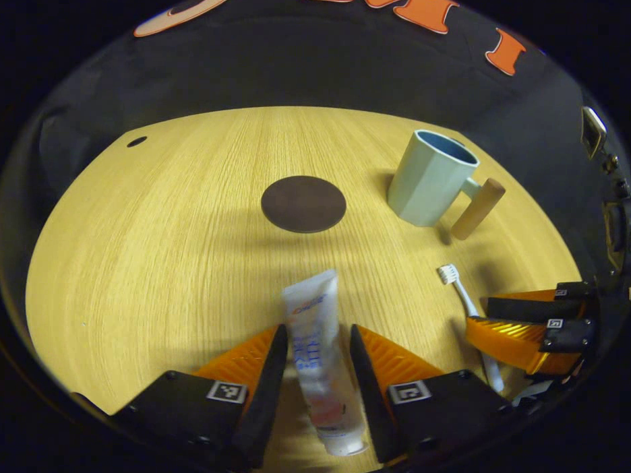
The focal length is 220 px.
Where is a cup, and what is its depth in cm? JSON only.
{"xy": [439, 164], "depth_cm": 18.2}
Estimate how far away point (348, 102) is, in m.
0.491
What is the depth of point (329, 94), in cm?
45.8
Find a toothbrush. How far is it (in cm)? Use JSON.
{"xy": [447, 272], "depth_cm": 20.8}
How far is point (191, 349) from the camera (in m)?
0.134
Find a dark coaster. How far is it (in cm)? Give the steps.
Location: (304, 205)
Opposite edges: (261, 204), (346, 204)
Apparent size = 346 - 261 = 85 px
Actual size ≈ 10.0 cm
Distance from the camera = focal length · actual size / apparent size = 220 · 10.0 / 85 = 25.9 cm
